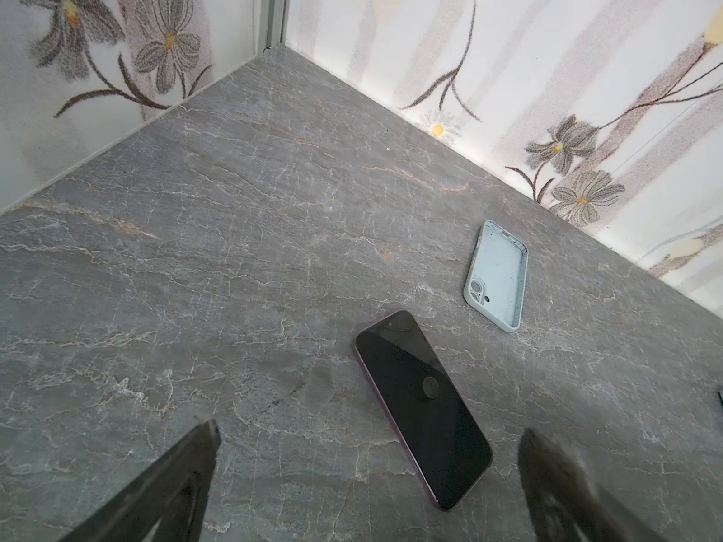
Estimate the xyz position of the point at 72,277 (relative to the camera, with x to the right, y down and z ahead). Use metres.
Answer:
(-0.214, 0.004, 0.229)

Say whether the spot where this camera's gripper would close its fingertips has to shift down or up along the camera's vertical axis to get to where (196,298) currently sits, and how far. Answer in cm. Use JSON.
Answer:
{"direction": "up", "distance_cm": 2.9}

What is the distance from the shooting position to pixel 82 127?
0.994 ft

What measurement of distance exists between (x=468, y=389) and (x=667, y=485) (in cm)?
25.0

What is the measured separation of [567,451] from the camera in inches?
11.87

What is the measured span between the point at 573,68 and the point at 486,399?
1.468 ft

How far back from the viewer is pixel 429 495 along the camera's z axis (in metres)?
0.24

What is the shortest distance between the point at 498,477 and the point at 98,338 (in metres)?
0.33

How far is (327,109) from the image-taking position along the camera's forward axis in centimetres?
44.1

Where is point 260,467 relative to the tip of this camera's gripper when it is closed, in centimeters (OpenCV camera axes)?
(-7.0, 7.7, 11.7)

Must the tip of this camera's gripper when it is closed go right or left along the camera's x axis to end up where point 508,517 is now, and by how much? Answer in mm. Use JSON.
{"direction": "right", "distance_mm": 121}

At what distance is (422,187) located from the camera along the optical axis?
429 mm

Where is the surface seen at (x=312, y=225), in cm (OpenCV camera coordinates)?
(-5.2, -4.6, 32.9)

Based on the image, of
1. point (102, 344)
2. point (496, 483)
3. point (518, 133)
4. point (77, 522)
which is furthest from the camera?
point (518, 133)

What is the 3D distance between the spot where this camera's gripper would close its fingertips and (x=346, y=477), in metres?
0.16

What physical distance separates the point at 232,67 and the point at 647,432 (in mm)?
724

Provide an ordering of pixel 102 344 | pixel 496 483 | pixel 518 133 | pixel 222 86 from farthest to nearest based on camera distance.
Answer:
pixel 518 133
pixel 222 86
pixel 496 483
pixel 102 344

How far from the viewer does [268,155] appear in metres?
0.36

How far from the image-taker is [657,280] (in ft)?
1.77

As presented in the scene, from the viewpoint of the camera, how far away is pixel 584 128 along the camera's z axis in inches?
18.44

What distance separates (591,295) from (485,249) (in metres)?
0.19

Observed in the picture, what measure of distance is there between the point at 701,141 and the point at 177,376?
28.04 inches

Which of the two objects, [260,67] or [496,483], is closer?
[496,483]

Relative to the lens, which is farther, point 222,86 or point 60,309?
point 222,86

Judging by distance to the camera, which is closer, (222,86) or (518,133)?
(222,86)

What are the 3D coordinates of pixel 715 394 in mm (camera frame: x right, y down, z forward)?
(518, 169, 434)

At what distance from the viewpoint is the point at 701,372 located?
447 mm
